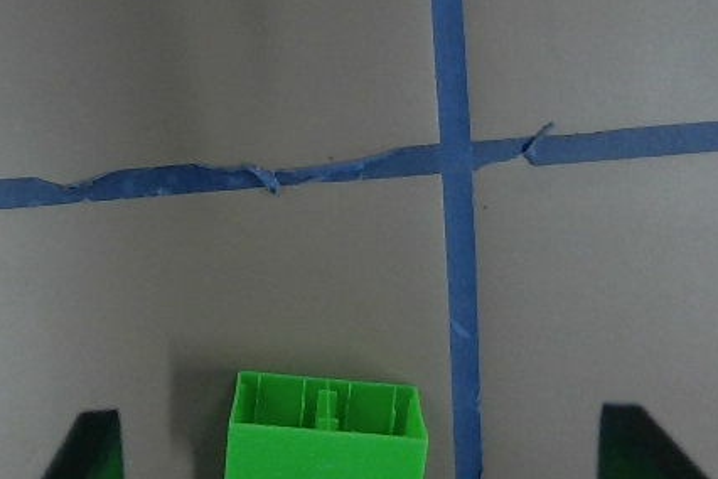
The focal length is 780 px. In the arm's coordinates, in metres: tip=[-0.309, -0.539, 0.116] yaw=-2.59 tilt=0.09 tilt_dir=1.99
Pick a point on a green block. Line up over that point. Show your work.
Green block: pixel (326, 454)
Spot straight below the gripper: (339, 263)
Gap right in the picture ≈ -0.006 m
Gap up in the picture ≈ -0.053 m
Picture right, in the arm's axes = (cos(yaw), sin(yaw)) = (cos(-2.59), sin(-2.59)) = (-0.852, -0.524)
Picture up, in the arm's axes = (-sin(yaw), cos(yaw)) = (0.524, -0.852)
Move = gap right × picture right + gap up × picture up = -0.006 × (-0.852, -0.524) + (-0.053) × (0.524, -0.852) = (-0.023, 0.048) m
New position = tip + move = (-0.309, -0.539) + (-0.023, 0.048) = (-0.332, -0.491) m
Distance to move = √((-0.023)² + 0.048²) = 0.053 m
Lined up before moving (within 0.02 m)? 0.053 ≥ 0.02, so no
